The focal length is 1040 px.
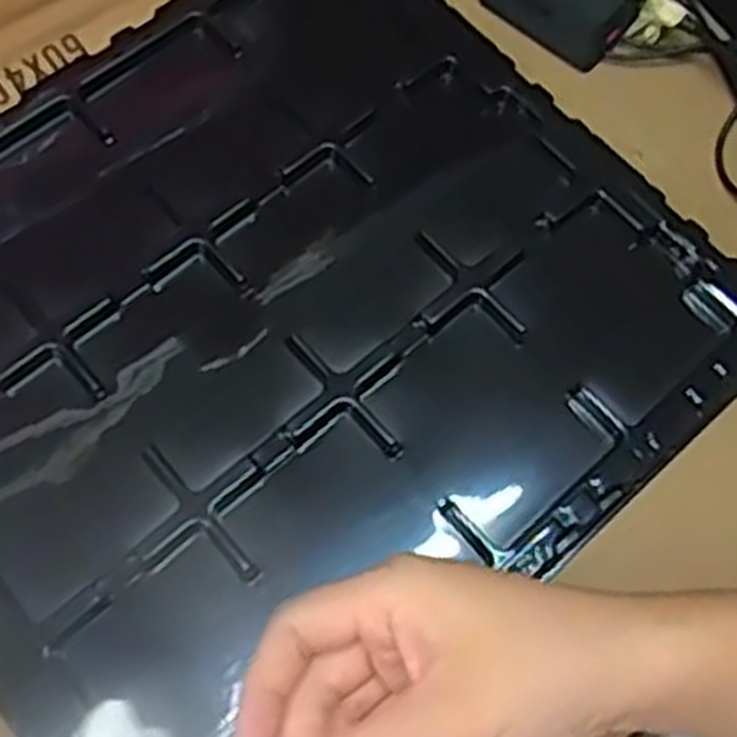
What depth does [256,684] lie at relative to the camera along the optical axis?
349 mm

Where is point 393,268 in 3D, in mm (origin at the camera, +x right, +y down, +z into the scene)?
(12, -48, 499)

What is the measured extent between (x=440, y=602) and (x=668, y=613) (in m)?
0.074

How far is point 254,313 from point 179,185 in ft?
0.281

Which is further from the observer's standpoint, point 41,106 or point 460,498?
point 41,106

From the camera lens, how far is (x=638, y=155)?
1.786 feet

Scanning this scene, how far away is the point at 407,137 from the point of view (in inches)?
20.56

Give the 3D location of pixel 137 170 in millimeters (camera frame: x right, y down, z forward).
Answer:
(-116, -100, 521)

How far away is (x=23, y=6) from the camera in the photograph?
21.92 inches

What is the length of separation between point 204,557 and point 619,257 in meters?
0.247

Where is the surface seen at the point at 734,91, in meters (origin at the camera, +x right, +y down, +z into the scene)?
(0.195, -0.148, 0.548)

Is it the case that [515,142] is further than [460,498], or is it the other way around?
[515,142]

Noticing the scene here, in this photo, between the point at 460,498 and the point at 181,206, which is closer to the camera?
the point at 460,498

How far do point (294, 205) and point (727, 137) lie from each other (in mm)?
235

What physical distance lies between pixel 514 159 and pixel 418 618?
26.2 centimetres

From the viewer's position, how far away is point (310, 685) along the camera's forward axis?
36.0 cm

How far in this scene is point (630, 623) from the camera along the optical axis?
0.341 meters

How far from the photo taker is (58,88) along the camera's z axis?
1.693 feet

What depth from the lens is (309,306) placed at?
19.20 inches

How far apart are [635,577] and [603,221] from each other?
0.173 metres

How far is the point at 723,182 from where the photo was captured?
537 millimetres
